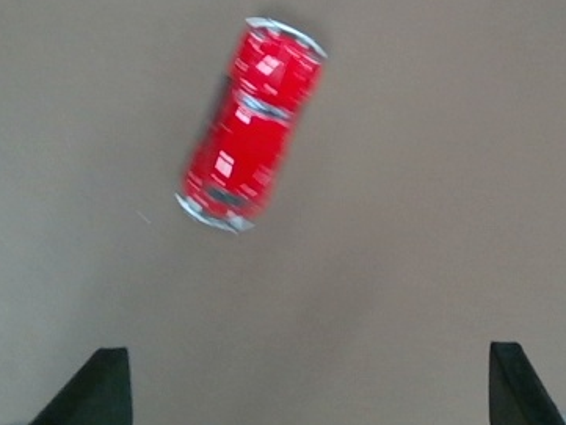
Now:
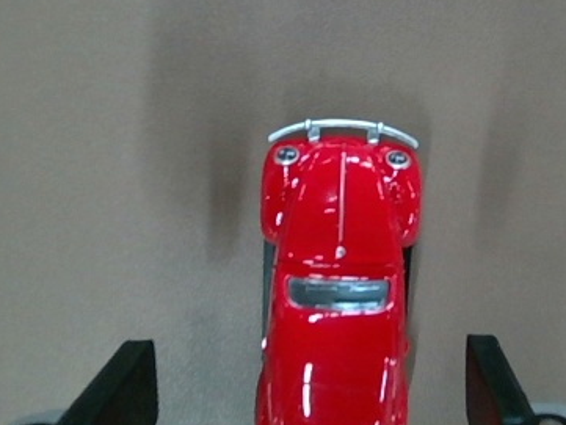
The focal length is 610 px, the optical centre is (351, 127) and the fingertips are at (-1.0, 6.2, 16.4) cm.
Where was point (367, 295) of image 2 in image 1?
[282, 117]
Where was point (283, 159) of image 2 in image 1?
[255, 35]
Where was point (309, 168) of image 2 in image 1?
[268, 45]
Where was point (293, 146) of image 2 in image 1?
[262, 31]
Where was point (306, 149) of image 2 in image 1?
[268, 36]
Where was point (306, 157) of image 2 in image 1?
[267, 39]
